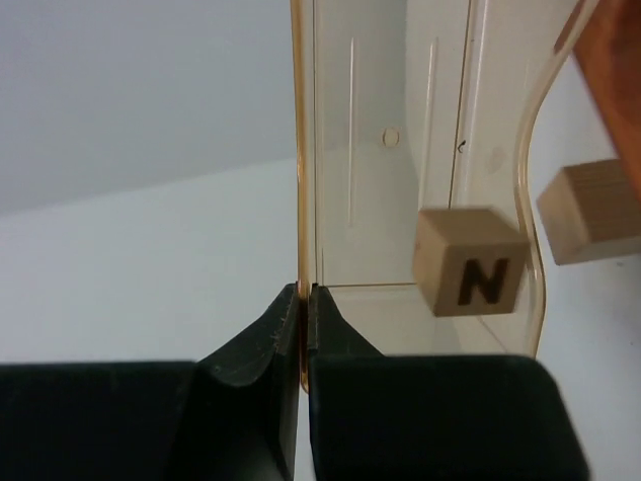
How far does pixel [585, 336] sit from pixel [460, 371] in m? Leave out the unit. 0.216
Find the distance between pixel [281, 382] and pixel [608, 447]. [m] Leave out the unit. 0.209
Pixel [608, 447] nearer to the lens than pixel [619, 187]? Nope
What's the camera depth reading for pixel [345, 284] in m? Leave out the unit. 0.182
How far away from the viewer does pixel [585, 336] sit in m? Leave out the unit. 0.203
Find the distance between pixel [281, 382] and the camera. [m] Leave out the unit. 0.078
